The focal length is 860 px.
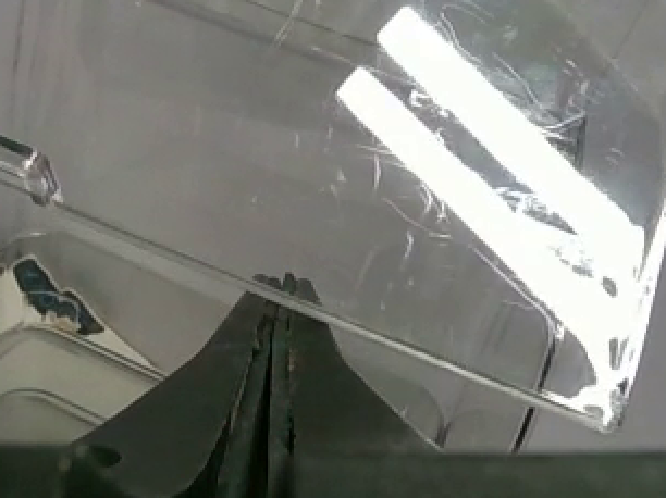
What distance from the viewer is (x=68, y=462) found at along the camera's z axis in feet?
0.116

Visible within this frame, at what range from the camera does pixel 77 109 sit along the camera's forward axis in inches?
15.19

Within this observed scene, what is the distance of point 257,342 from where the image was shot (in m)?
0.114

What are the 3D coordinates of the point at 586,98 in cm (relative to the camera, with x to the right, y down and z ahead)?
(9.8, -5.8, 32.8)

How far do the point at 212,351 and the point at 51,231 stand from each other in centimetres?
37.3

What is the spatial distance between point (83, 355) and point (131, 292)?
0.050 m

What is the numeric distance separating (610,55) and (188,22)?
17.4 cm

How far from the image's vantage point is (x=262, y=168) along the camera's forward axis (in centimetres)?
36.5

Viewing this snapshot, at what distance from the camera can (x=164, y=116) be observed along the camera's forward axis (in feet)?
1.228

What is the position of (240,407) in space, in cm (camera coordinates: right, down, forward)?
(-1.0, 1.7, 9.1)

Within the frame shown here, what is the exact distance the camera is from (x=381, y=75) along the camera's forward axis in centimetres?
34.3

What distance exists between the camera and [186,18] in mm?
362

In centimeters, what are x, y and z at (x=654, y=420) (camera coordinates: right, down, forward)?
(14.8, 7.9, 39.9)

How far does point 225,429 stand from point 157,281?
37.3 centimetres

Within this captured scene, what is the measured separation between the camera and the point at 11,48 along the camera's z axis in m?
0.387

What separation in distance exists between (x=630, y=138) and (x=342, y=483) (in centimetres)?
31.7

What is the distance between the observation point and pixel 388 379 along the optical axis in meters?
0.417

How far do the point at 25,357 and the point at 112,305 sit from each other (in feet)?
0.198
